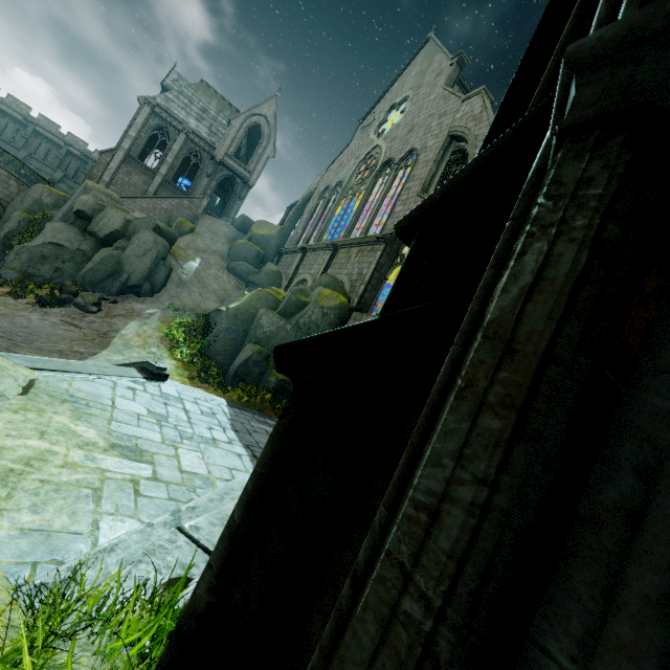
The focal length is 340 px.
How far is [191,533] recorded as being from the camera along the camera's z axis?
3893mm

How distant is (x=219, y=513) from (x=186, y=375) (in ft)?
36.6

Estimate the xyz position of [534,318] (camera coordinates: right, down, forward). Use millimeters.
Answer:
(389, -32, 653)

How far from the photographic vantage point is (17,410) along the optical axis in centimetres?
508

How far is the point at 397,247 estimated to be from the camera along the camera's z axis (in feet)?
60.1

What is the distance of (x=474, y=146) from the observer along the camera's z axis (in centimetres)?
1670

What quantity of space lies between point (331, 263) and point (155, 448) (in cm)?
1883

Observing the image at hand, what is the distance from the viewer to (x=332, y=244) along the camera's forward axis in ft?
75.4

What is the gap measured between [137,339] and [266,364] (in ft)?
20.6

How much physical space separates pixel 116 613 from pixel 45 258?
76.9 ft

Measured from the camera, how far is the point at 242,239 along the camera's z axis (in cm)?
3042

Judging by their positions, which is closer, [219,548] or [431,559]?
[431,559]

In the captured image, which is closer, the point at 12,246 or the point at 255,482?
the point at 255,482

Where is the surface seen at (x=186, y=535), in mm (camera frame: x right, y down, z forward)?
(-1703, 2305, 3852)

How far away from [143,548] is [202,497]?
145 cm

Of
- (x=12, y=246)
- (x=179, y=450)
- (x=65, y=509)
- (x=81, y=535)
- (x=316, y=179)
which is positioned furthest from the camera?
(x=316, y=179)

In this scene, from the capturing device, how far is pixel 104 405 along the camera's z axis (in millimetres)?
6715

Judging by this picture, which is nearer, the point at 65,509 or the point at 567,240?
the point at 567,240

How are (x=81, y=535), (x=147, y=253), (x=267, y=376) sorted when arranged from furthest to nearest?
(x=147, y=253) → (x=267, y=376) → (x=81, y=535)

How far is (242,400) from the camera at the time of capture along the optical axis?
41.1 ft

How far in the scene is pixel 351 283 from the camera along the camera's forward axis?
20016mm

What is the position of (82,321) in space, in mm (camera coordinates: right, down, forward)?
(-11438, -592, 15156)

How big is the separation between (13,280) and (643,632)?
24.2m
